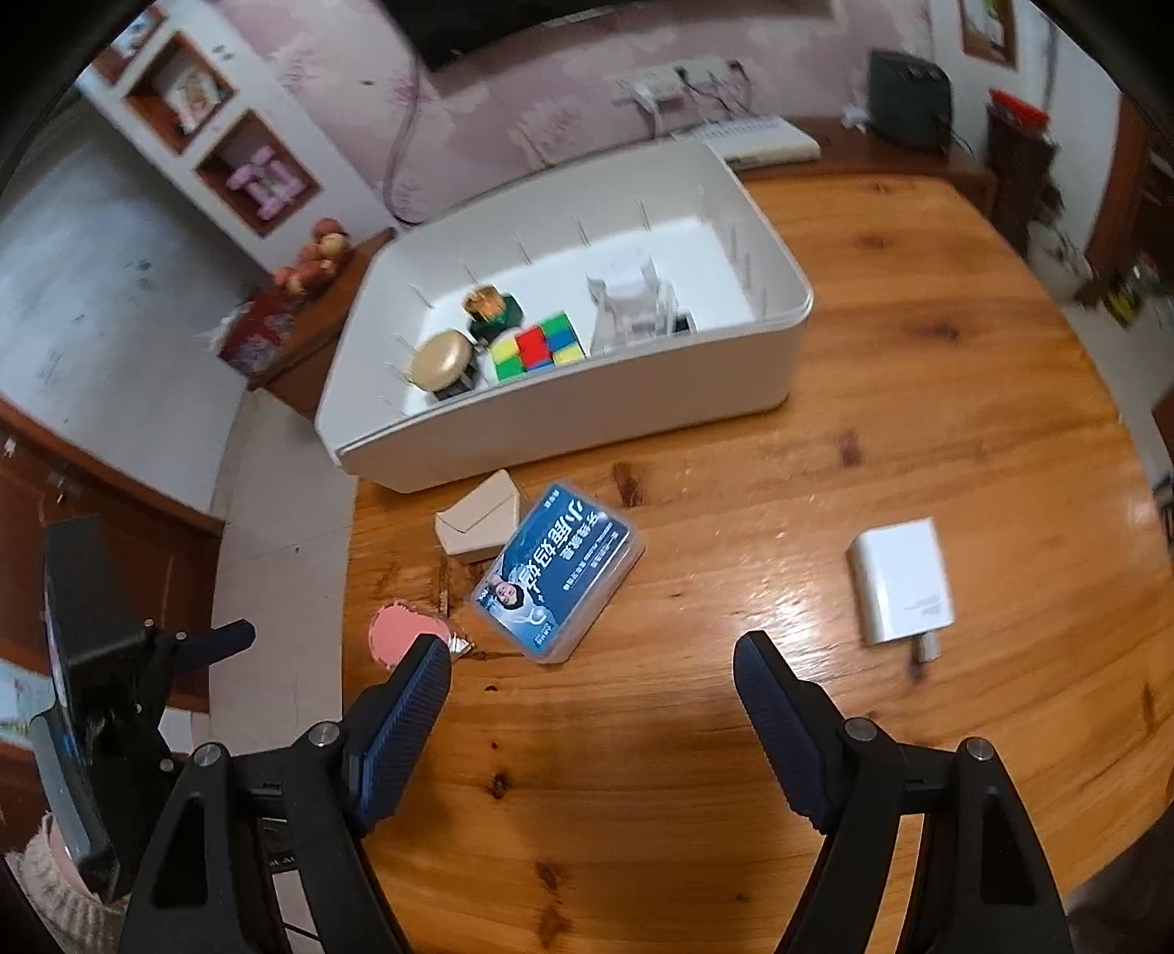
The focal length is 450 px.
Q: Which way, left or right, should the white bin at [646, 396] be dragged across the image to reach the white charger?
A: Right
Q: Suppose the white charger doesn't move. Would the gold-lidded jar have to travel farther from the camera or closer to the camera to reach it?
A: Closer
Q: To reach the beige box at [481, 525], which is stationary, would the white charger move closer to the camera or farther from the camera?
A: Farther
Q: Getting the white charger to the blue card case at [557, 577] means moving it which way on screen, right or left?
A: Left
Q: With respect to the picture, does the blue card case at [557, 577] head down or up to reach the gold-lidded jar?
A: Up
